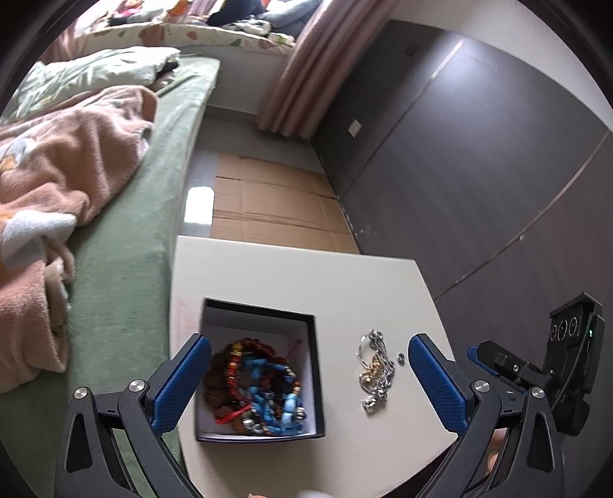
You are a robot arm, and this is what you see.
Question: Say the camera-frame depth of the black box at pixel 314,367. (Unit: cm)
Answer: Around 19.6 cm

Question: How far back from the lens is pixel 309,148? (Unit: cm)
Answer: Around 157.5 cm

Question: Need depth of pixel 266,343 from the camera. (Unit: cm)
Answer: Around 23.4 cm

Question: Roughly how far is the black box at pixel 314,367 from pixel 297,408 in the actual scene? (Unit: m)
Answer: Around 0.040 m

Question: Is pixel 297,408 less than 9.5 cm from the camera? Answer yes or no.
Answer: No

